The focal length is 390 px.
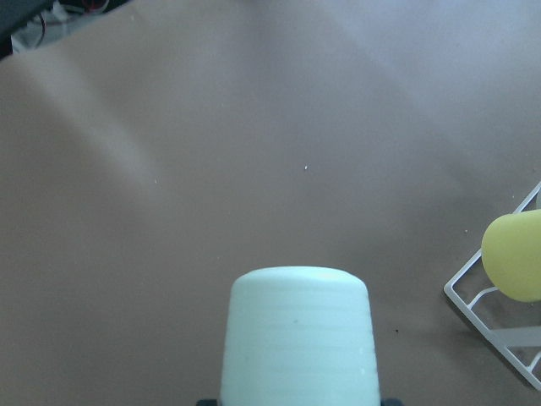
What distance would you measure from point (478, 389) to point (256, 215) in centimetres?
26.1

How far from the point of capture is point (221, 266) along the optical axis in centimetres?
38.3

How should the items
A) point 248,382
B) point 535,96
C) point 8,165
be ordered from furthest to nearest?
point 535,96 → point 8,165 → point 248,382

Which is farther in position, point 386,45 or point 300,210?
point 386,45

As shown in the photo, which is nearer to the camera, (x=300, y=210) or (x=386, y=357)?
(x=386, y=357)

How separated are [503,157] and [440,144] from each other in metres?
0.076

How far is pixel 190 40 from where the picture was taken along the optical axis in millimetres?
510

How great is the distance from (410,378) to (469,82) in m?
0.380

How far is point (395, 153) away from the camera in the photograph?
18.08 inches

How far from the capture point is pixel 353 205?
0.426 m

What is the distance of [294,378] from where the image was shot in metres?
0.117

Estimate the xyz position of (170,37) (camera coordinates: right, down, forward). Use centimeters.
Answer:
(-13.0, -21.7, 50.9)

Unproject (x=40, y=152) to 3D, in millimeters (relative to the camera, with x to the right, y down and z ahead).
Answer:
(-249, -57, 423)

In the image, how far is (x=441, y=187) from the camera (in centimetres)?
44.4

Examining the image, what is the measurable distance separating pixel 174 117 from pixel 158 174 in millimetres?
77

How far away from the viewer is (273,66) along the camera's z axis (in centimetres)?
50.2

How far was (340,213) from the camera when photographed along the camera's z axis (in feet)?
1.376

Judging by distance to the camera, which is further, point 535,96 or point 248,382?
point 535,96

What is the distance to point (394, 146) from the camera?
1.520 feet

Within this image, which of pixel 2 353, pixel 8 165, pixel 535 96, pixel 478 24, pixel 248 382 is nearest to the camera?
pixel 248 382

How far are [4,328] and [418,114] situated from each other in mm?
493

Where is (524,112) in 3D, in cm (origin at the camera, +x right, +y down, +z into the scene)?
(32.4, -11.9, 50.1)

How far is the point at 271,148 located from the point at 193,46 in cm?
18.0
